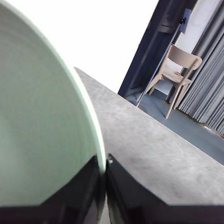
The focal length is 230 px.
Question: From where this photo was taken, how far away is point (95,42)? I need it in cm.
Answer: 110.7

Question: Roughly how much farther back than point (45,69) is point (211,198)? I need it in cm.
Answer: 49.0

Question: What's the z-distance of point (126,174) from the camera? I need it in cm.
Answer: 10.3

